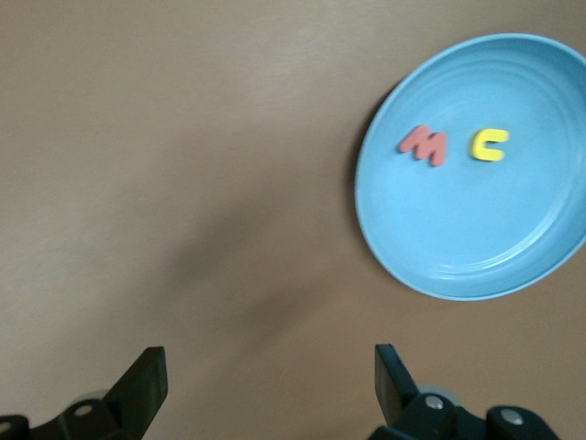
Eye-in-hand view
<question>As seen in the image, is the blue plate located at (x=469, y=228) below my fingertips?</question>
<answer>no</answer>
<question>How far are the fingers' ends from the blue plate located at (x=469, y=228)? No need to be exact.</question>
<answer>~208 millimetres</answer>
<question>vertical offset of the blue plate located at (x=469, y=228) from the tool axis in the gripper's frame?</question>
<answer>up: 39 millimetres</answer>
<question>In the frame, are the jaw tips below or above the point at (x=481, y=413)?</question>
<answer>above</answer>
